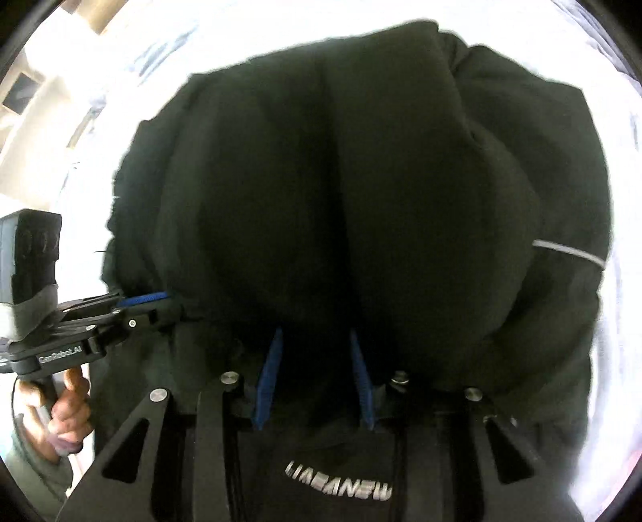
Does the camera see pixel (144, 312) from a shorter distance than pixel (147, 98)? (Y/N)
Answer:
Y.
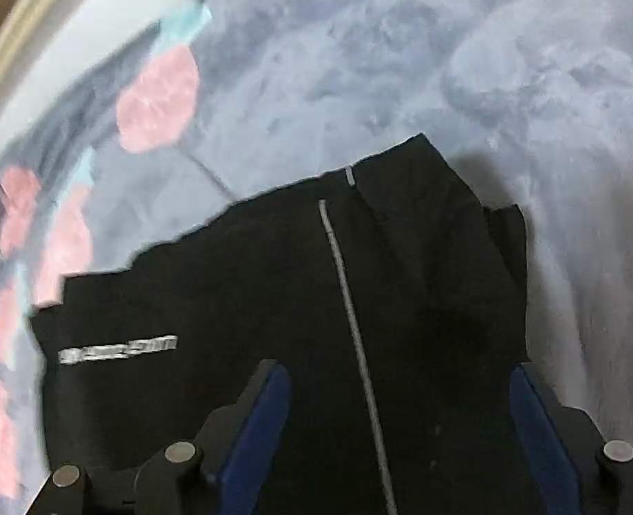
Does the camera see pixel (198, 472) from a shorter distance than pixel (272, 46)? (Y/N)
Answer:
Y.
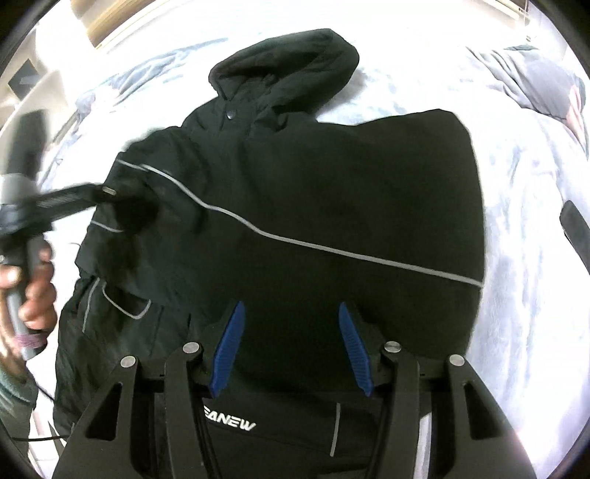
Does the camera see pixel (237, 426) from a shorter distance than pixel (191, 322)? (Y/N)
Answer:
Y.
